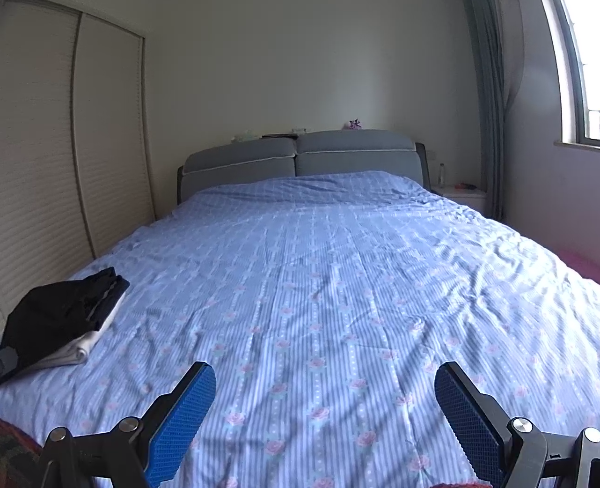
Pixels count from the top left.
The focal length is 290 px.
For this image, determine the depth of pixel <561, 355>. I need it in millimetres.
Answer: 276 mm, roughly.
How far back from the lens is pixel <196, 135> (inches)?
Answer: It's roughly 88.4 in from the lens.
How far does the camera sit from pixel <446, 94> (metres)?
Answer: Roughly 1.983 m.
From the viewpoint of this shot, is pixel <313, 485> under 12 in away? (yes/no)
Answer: Yes.
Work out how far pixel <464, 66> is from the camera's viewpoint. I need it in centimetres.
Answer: Looks like 186.0 cm.
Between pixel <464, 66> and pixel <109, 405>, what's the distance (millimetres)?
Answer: It comes to 2902 mm.
